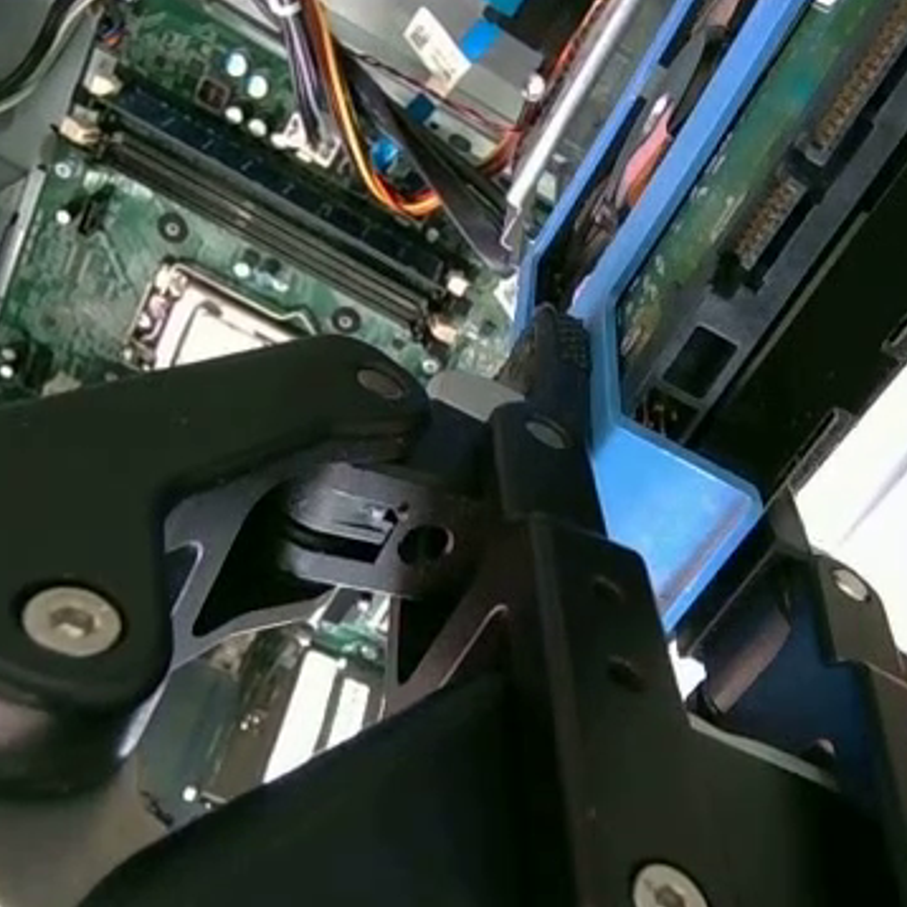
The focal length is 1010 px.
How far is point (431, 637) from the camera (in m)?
0.116
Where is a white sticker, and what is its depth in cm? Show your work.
Pixel: (431, 44)
Opposite edges: (410, 21), (456, 82)
Size in pixels = √((456 − 410)² + (82 − 21)²) = 76 px
Real size ≈ 2.4 cm
Distance = focal length × real size ÷ size in pixels = 1010 × 2.4 ÷ 76 = 31.9 cm
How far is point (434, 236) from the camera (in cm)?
38.4
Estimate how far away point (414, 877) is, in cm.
6.6
